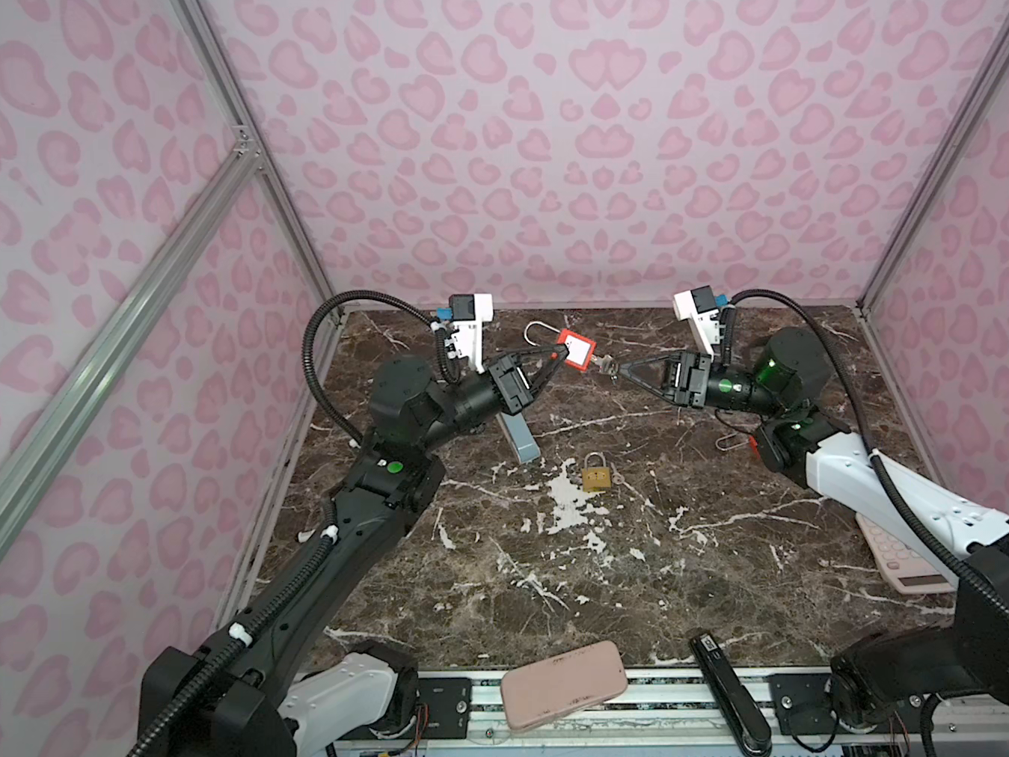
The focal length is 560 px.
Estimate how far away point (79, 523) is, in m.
0.65
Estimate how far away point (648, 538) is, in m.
0.90
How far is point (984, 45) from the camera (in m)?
0.86
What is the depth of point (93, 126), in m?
0.67
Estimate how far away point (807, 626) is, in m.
0.82
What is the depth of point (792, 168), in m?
1.02
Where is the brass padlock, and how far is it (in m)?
(594, 479), 0.952 m
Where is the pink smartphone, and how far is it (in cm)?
(550, 689), 74.9 cm
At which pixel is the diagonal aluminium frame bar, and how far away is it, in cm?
(4, 484), 53.5 cm
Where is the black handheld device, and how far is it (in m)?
(744, 715), 0.702 m
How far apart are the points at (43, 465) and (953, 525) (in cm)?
86.2
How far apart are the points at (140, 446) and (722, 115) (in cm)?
100.4
